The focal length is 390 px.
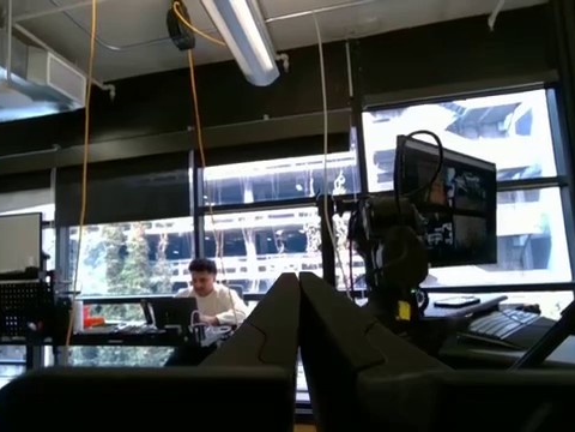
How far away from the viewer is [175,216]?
3.356 meters

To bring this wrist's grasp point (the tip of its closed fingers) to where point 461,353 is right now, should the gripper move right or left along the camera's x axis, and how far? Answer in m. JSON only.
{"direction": "right", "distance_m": 0.424}

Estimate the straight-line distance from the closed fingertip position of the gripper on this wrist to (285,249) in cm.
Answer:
319.3

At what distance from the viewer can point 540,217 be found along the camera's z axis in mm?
3195

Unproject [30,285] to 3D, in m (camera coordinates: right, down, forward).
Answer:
(-1.515, 0.406, 2.158)

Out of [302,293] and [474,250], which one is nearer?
[302,293]

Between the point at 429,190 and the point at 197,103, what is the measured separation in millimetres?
2719

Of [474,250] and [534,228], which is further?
[534,228]

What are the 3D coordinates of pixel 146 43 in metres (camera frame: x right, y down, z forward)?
(-1.171, -1.426, 3.136)

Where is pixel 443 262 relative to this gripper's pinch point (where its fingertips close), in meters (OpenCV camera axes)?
(0.468, 0.120, 1.097)

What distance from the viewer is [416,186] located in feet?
3.714

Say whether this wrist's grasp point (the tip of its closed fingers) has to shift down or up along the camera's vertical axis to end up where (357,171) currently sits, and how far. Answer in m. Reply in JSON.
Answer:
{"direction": "up", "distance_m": 0.390}

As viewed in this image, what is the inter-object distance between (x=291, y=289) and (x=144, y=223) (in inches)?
138.77

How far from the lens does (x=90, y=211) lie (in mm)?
3433

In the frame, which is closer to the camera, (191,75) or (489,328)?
(489,328)

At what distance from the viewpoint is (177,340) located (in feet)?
6.823

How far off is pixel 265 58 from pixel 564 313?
2.701 metres

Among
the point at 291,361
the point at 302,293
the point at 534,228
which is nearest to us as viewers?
the point at 291,361

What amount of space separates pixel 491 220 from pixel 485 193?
0.321ft

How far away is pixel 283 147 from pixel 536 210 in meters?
2.084

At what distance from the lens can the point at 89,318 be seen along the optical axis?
7.788 ft

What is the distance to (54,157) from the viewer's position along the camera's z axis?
3.460 metres

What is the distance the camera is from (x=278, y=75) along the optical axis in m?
3.300

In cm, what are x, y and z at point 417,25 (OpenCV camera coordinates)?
(106.7, -157.0, 329.0)

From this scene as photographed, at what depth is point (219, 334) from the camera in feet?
7.439

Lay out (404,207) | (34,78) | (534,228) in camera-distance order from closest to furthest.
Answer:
(404,207)
(34,78)
(534,228)

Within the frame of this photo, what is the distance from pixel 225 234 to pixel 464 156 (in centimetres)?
235.4
